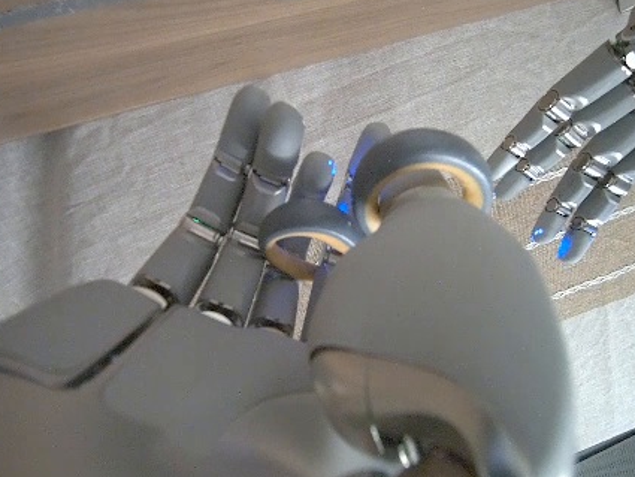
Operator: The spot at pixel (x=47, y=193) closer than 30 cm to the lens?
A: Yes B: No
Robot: B
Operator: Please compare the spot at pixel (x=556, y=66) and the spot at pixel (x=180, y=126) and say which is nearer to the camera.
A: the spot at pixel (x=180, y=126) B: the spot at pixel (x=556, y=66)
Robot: A
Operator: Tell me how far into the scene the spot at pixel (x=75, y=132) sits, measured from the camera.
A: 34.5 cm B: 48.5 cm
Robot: B
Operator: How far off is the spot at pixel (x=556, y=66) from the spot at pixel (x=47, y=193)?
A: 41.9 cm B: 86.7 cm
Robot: B
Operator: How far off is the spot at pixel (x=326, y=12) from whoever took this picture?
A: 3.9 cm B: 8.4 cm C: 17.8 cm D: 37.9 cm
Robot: D
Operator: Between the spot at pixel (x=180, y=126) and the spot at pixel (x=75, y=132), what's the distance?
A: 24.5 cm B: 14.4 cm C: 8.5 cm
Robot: B
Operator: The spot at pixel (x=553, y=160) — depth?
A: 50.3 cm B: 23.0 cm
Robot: B
